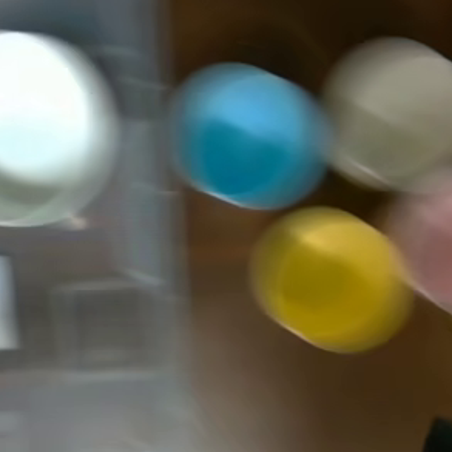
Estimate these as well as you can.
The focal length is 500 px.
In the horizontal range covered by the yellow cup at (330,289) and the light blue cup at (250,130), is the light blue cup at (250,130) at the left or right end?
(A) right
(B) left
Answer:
(B)
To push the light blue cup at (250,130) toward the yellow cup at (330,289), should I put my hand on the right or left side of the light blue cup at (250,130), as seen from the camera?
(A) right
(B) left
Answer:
(B)
